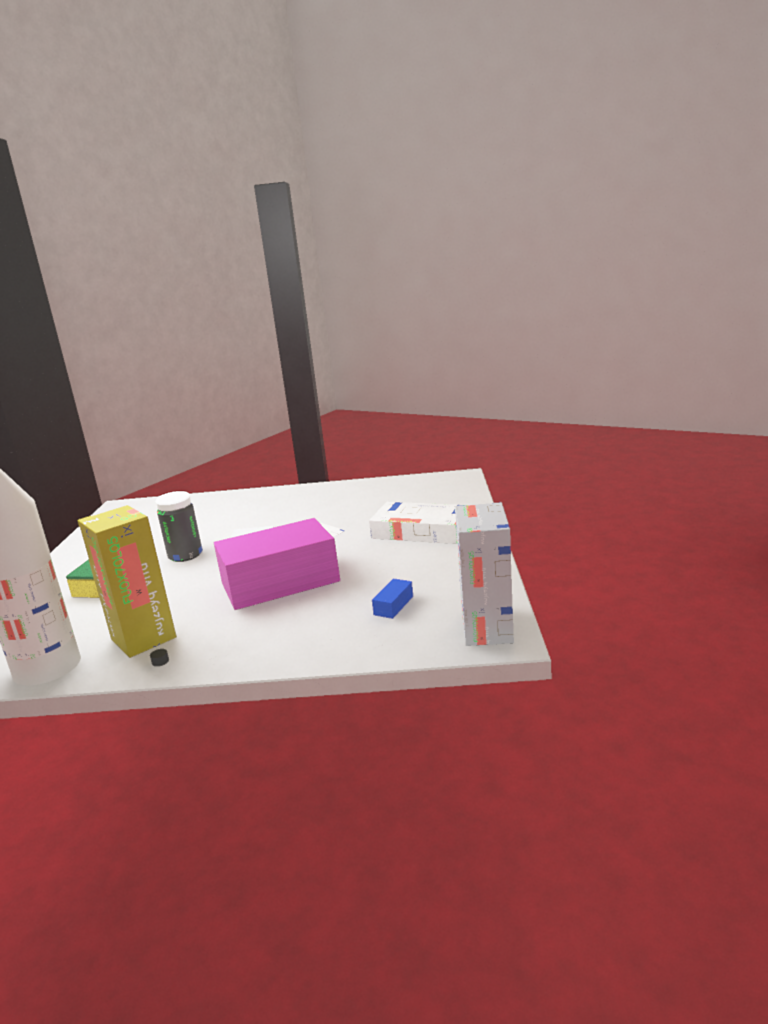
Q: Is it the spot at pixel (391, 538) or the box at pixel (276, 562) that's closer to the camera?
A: the box at pixel (276, 562)
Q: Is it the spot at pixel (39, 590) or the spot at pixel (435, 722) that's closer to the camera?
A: the spot at pixel (39, 590)
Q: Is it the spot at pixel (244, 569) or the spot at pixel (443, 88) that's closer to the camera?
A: the spot at pixel (244, 569)
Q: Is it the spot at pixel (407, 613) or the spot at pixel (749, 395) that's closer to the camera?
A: the spot at pixel (407, 613)
